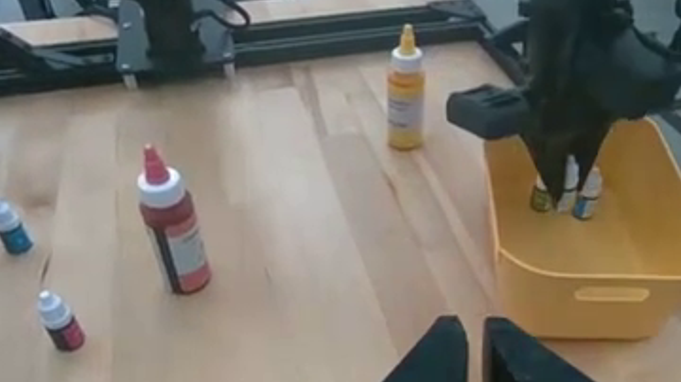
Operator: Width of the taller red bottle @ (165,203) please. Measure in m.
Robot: 0.033 m
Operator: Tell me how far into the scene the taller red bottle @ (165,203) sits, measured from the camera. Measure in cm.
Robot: 40.6 cm
